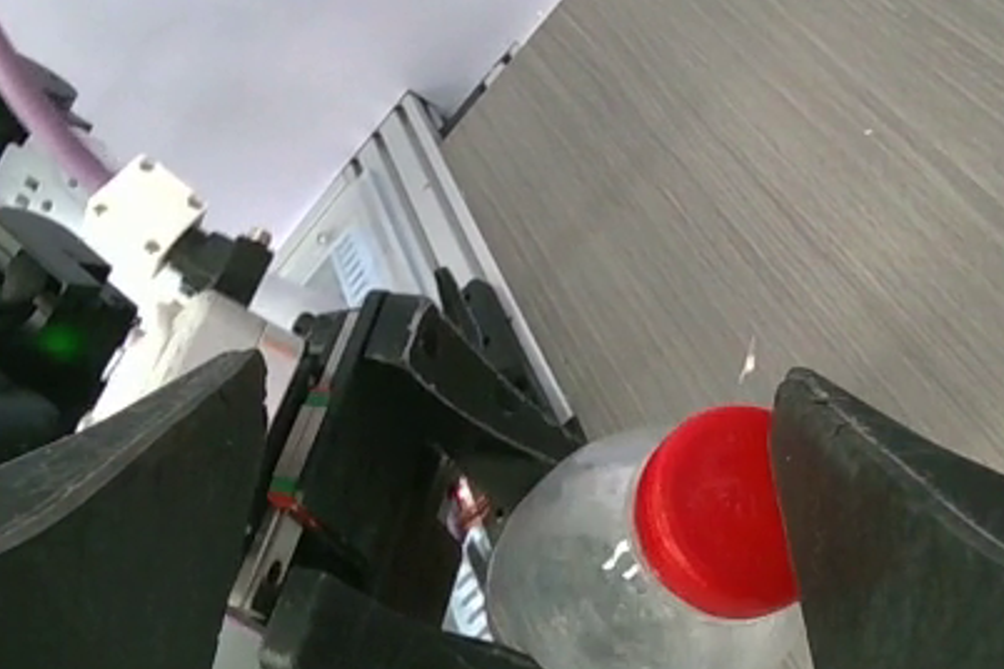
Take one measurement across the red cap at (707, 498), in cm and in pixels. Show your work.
Physical span ≈ 3.0 cm
Edges: (694, 416), (726, 616)
Apparent span = √((726 - 694)² + (616 - 416)²) = 203 px
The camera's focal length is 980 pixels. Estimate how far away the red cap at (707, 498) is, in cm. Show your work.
Depth = focal length × physical span / apparent span = 980 × 3.0 / 203 = 14.5 cm
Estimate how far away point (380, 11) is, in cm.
72.2
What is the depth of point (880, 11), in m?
0.49
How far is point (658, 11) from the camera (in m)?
0.61
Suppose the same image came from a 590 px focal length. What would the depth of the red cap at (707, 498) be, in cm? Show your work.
Depth = focal length × physical span / apparent span = 590 × 3.0 / 203 = 8.7 cm
